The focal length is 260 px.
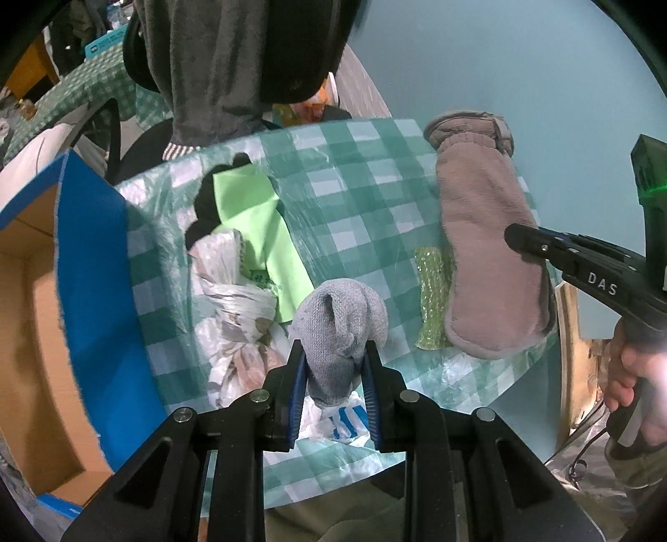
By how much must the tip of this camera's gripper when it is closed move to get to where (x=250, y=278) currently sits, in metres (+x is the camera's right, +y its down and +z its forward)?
(-0.067, -0.037, 0.072)

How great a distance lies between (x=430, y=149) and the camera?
290mm

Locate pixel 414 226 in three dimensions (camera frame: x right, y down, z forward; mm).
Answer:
(90, -60, 266)

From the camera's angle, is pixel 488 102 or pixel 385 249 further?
pixel 488 102

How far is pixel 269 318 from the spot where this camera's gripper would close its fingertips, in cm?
8.4

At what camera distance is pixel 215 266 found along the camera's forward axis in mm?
175

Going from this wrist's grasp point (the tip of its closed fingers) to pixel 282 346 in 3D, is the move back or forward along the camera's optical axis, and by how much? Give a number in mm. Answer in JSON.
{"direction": "forward", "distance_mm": 77}

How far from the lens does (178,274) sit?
0.689 feet

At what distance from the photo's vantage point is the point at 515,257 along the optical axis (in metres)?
0.158

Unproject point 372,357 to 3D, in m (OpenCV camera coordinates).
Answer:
(0.017, 0.032, 0.105)

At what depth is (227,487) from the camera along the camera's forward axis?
0.135ft

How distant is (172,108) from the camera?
1.288ft

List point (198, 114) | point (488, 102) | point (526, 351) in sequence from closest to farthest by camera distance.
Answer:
point (526, 351), point (488, 102), point (198, 114)

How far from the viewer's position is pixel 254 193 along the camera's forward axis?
0.214 m

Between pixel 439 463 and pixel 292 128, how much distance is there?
0.312 meters

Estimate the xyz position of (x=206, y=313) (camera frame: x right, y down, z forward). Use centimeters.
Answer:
(-11.4, 2.9, 21.1)

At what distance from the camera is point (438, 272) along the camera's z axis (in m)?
0.258

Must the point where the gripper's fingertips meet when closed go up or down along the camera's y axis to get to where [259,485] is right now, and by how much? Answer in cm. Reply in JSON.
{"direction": "down", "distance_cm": 1.7}

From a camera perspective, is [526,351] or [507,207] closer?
[507,207]

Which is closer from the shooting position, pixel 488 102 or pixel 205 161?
pixel 205 161

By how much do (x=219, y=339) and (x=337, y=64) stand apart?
3.724ft

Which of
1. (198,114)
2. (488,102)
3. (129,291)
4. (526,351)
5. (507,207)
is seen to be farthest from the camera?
(198,114)

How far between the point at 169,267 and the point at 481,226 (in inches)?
10.83

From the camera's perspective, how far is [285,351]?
0.207 m

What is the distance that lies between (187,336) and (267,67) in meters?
0.475

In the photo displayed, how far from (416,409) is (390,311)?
0.178 metres

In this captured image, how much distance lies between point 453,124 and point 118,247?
0.333 meters
